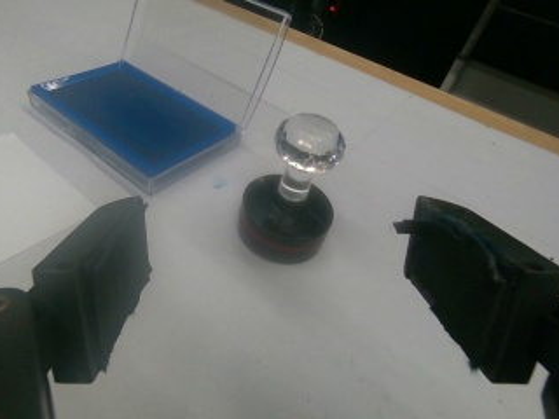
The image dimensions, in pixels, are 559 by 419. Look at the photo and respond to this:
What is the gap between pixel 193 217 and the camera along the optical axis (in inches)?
8.91

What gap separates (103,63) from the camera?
1.120 feet

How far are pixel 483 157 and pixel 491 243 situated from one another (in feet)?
1.026

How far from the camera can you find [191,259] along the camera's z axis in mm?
204

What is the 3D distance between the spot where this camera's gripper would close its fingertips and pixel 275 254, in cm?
10.3

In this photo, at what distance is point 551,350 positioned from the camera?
0.069 meters

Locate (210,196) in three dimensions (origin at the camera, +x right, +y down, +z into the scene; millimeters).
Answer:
(-45, -8, 243)

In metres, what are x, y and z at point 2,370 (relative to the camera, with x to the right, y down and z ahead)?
(-0.036, 0.021, 0.047)

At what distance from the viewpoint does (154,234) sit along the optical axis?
210 mm

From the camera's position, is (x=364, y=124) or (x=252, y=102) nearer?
(x=252, y=102)

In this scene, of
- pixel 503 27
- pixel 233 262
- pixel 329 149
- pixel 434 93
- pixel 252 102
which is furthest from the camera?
pixel 503 27

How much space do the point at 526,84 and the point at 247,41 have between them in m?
1.555

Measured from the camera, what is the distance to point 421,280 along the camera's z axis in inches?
3.79

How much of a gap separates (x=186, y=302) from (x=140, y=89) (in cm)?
18.9

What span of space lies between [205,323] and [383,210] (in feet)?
0.494

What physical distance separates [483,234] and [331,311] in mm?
129

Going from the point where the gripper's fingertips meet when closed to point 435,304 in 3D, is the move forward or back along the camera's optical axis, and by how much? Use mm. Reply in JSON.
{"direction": "back", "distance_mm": 22}

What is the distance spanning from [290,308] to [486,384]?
0.100 meters

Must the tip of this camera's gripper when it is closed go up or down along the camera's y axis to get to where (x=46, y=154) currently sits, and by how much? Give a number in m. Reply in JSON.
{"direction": "up", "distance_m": 0.043}

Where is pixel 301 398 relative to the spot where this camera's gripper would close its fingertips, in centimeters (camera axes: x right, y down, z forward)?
(1.0, 7.5, 5.2)

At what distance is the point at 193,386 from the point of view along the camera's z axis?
0.157 meters

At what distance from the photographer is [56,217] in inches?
8.02

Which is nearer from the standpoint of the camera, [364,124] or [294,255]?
[294,255]

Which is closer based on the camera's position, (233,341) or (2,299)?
(2,299)

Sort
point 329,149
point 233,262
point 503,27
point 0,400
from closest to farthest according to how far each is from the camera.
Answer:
point 0,400, point 329,149, point 233,262, point 503,27

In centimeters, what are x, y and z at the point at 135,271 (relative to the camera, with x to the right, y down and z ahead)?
(-3.4, 1.5, 8.6)

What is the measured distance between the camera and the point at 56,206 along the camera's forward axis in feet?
0.686
